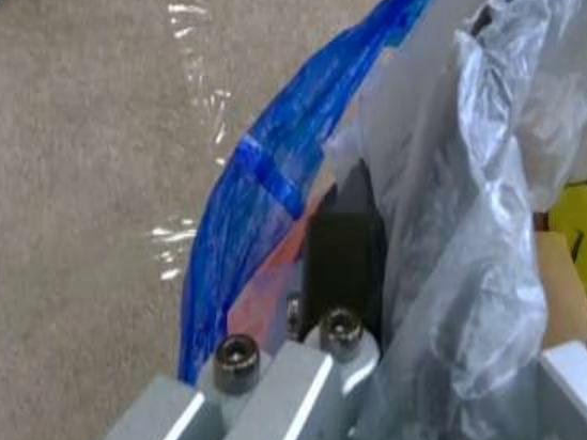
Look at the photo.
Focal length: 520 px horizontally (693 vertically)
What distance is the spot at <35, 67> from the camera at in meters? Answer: 0.433 meters
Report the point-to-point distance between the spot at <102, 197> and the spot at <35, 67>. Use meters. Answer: 0.096 meters
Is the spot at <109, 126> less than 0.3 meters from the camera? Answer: no
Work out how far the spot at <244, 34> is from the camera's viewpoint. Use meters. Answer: 0.521 meters
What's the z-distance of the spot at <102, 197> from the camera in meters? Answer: 0.424 meters
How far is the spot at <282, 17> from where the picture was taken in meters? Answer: 0.547 meters
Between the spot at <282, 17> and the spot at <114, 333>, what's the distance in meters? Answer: 0.292 meters
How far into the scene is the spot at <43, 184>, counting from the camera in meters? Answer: 0.410 meters
